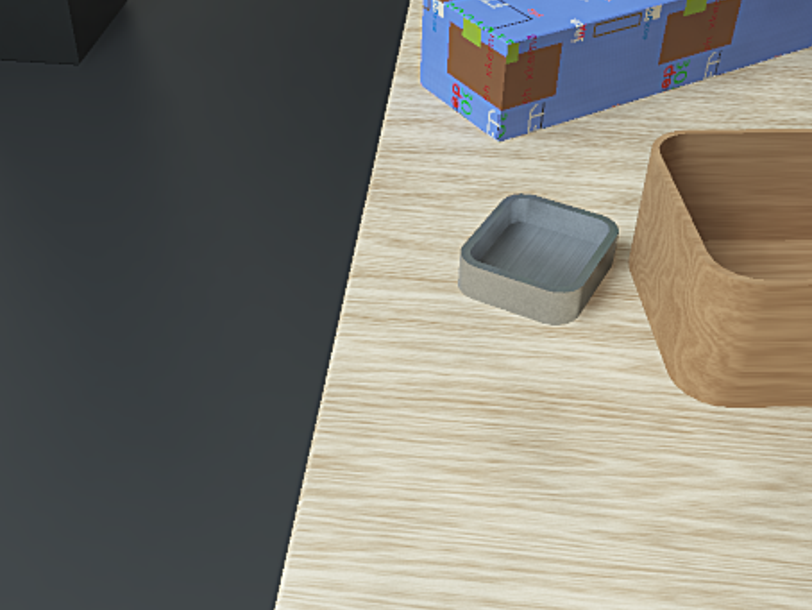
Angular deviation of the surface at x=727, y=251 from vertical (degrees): 90
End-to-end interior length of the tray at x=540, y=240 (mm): 60
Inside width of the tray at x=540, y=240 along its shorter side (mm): 50
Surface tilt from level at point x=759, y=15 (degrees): 90
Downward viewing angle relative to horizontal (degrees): 38
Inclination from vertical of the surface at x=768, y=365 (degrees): 0
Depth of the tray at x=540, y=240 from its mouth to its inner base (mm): 14
